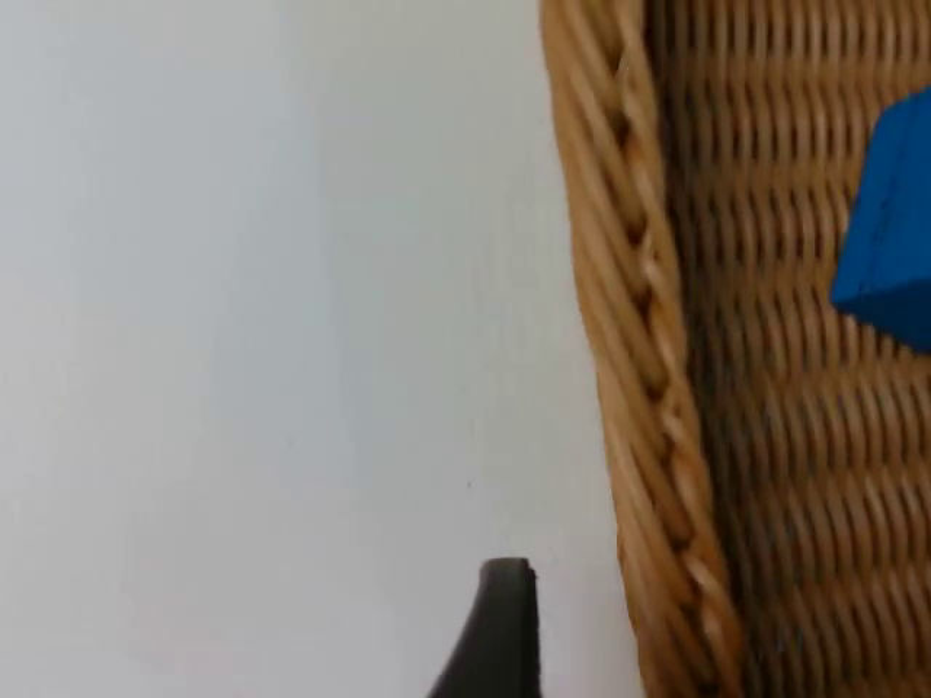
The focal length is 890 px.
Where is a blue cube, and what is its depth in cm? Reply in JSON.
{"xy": [892, 247], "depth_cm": 20.2}
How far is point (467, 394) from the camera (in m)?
0.21
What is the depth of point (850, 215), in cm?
22.0
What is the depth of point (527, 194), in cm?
21.6
